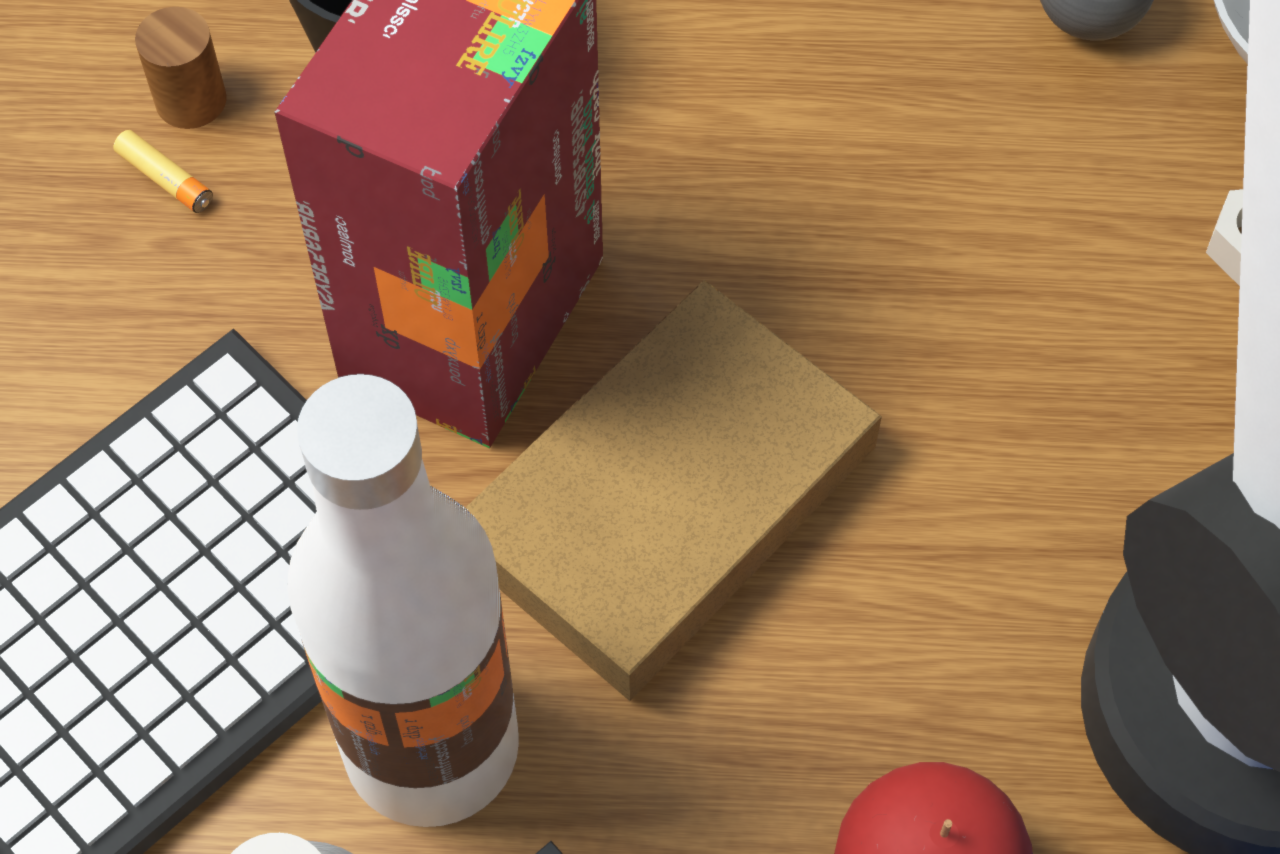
Find the distance between the battery seen at (163, 171) and the camera. Answer in mm. Just the number.
878

Would you say the box seen at (449, 193) is behind the cylinder seen at (181, 67), depth-wise, from the camera's view?
No.

How far does the spot at pixel (283, 181) lie from the point of view of this shot? Answer in mm. Just the number.
888

